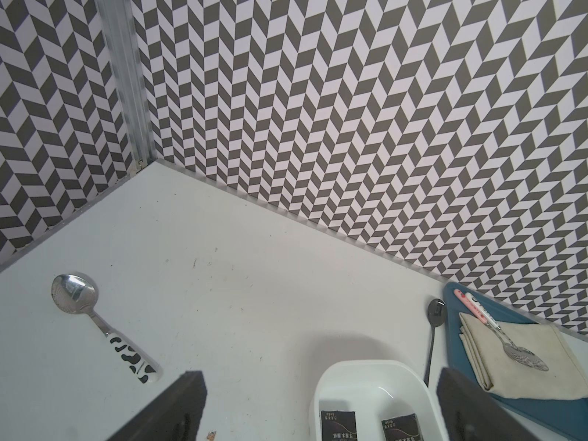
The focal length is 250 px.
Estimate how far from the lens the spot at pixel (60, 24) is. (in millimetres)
356 mm
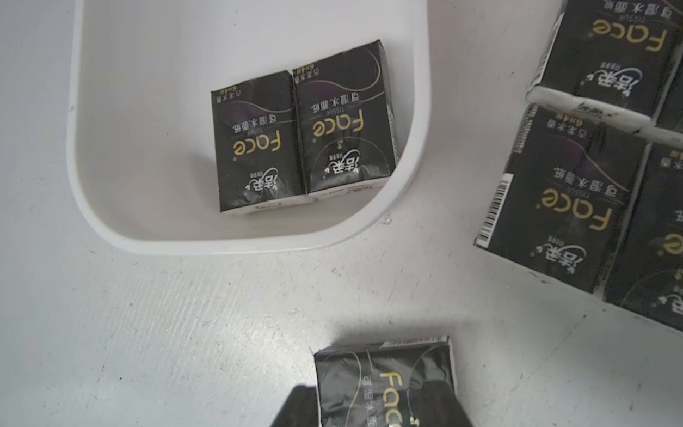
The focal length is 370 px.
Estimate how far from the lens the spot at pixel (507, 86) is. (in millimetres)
174 mm
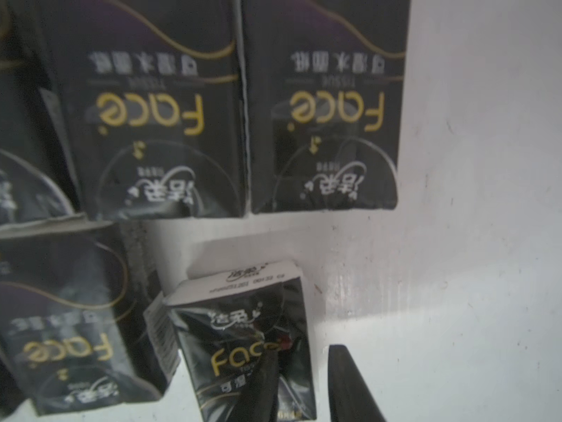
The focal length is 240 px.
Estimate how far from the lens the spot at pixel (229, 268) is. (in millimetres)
101 mm
